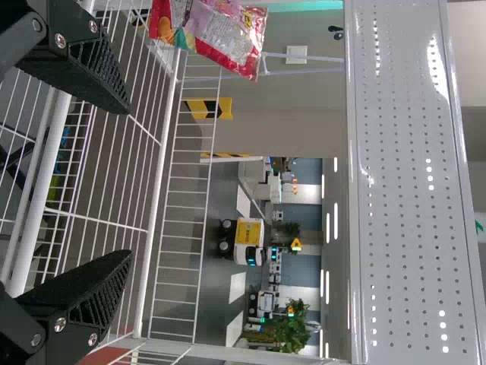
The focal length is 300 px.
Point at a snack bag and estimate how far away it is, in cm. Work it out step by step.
Pixel: (223, 30)
Edges: (150, 17), (262, 44)
Span in pixels = sqrt((262 - 150)^2 + (44 - 17)^2) = 115 px
Physical span: about 21.6 cm
Distance = focal length * physical span / span in pixels = 300 * 21.6 / 115 = 56.3 cm
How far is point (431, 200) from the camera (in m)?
0.486
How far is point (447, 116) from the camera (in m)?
0.518
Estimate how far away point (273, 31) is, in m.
1.828
